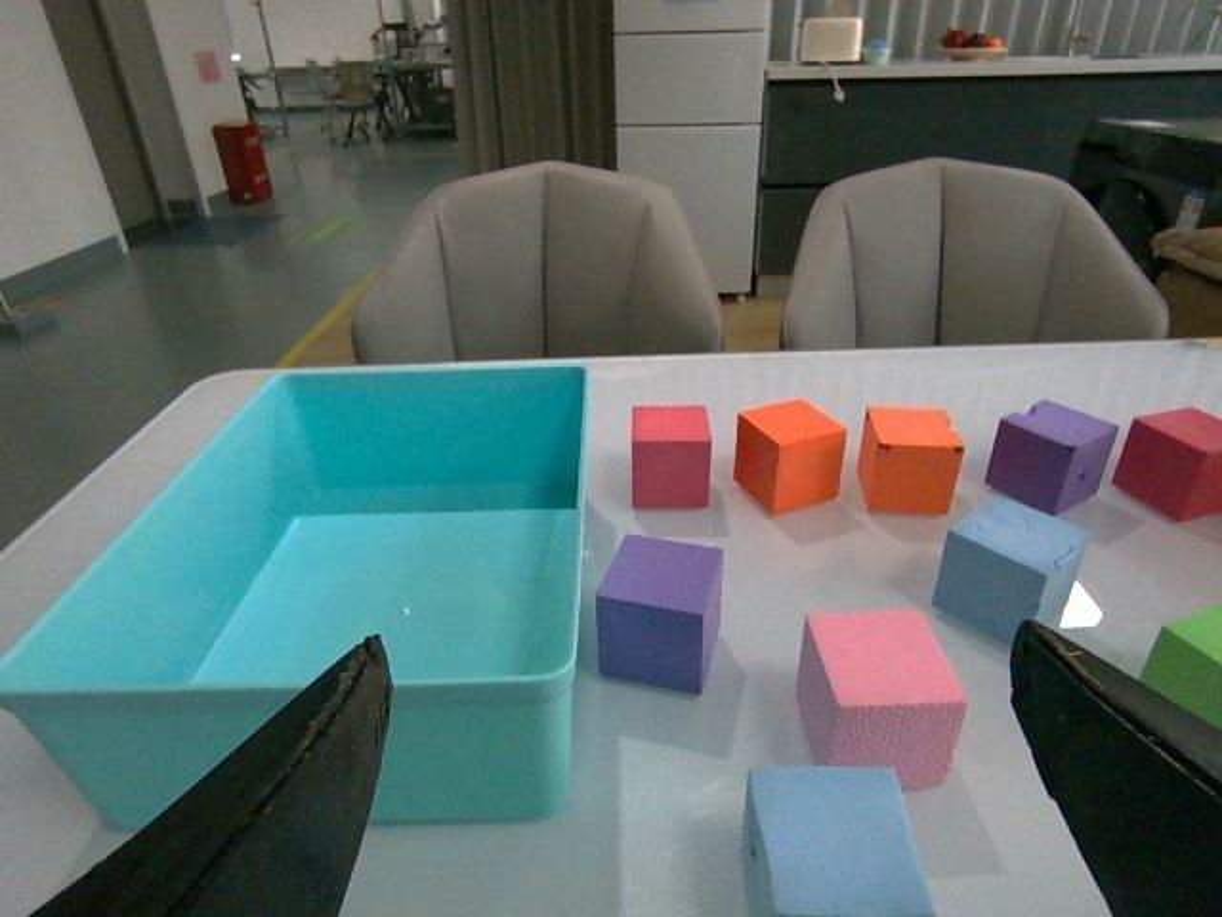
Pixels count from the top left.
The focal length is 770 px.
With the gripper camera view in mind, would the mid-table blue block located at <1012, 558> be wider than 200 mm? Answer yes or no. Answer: No.
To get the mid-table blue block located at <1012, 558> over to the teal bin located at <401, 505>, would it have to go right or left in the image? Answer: Left.
